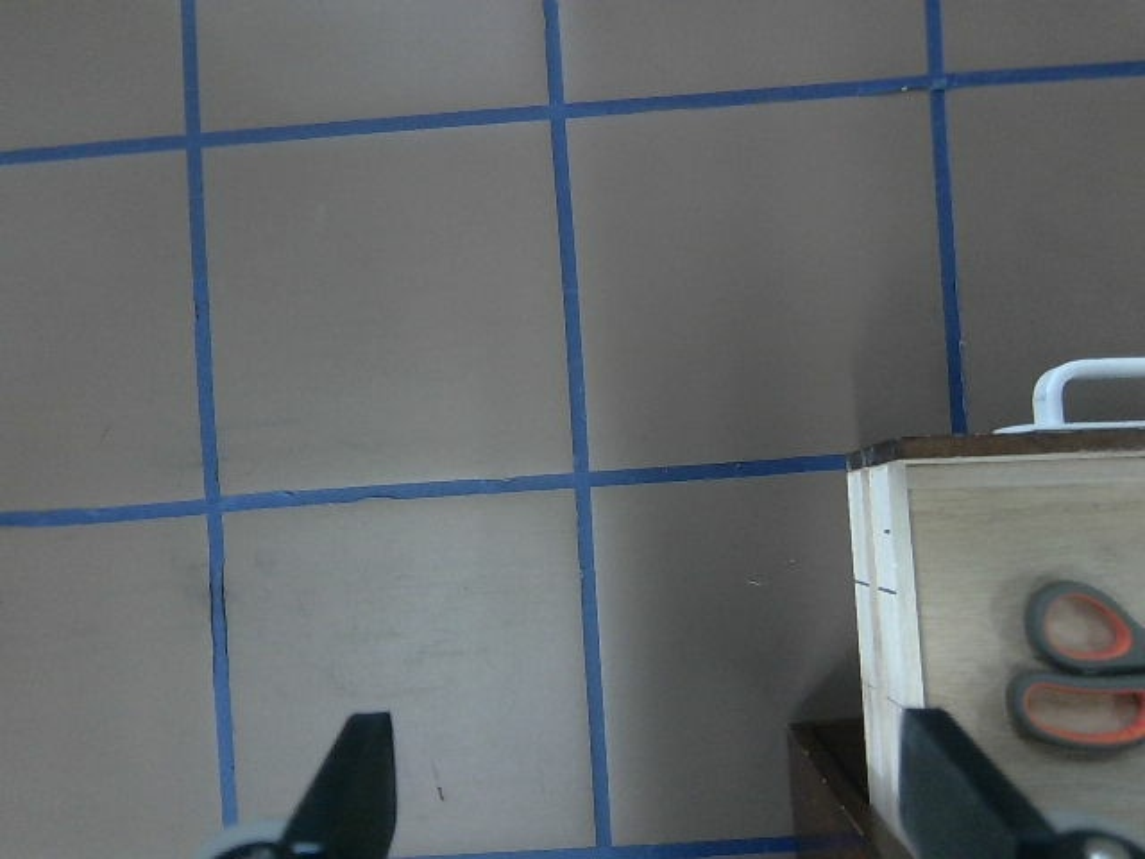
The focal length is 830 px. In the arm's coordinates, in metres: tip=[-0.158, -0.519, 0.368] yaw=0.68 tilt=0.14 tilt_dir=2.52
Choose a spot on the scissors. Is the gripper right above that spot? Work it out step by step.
Scissors: pixel (1083, 705)
Going straight down, the gripper lands at: (619, 536)
Gap right in the image ≈ 0.220 m
Gap up in the image ≈ -0.070 m
Image right, in the arm's axes = (cos(yaw), sin(yaw)) = (cos(0.68), sin(0.68)) = (0.778, 0.629)
Image up, in the arm's axes = (-sin(yaw), cos(yaw)) = (-0.629, 0.778)
Move = gap right × image right + gap up × image up = 0.220 × (0.778, 0.629) + (-0.070) × (-0.629, 0.778) = (0.215, 0.084) m
Goal = tip + move = (-0.158, -0.519) + (0.215, 0.084) = (0.057, -0.435) m
Distance to move = √(0.215² + 0.084²) = 0.231 m
Lined up (within 0.02 m)? 0.231 ≥ 0.02, so no
